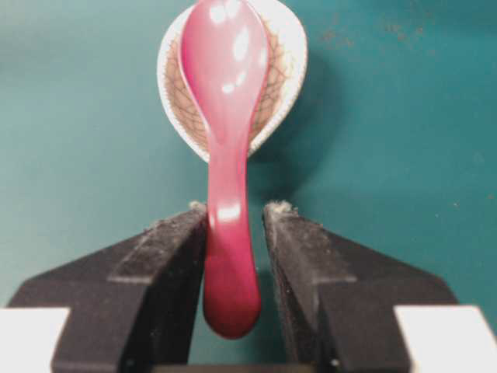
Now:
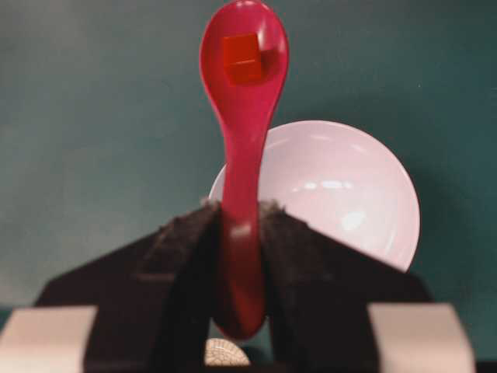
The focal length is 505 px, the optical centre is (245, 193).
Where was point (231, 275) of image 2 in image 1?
moved
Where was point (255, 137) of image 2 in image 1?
moved
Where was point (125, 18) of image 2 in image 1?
out of view
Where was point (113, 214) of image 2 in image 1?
out of view
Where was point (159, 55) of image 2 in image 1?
out of view
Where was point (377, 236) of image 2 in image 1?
out of view
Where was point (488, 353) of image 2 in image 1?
out of view
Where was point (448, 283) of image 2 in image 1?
out of view
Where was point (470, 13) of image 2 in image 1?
out of view
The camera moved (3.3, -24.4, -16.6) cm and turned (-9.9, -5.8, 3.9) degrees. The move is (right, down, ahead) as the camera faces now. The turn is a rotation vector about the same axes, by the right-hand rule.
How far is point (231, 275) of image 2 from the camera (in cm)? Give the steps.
In image 1: it moved, so can't triangulate
Depth ≈ 14.8 cm
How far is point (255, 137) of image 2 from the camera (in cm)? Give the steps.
In image 1: it moved, so can't triangulate
Depth ≈ 16.4 cm
